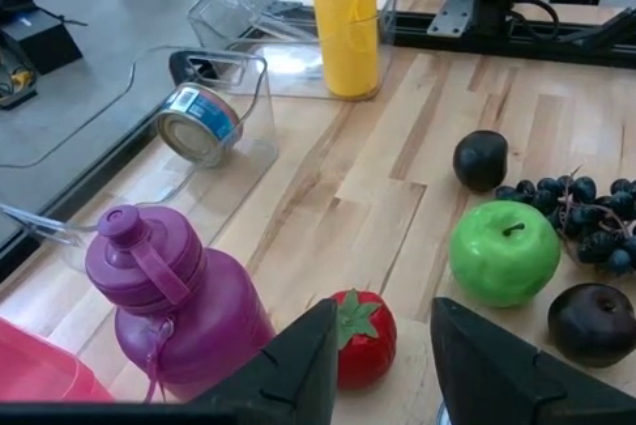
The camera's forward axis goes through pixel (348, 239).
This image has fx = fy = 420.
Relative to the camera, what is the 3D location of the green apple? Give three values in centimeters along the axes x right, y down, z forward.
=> [11.0, 0.9, 29.5]
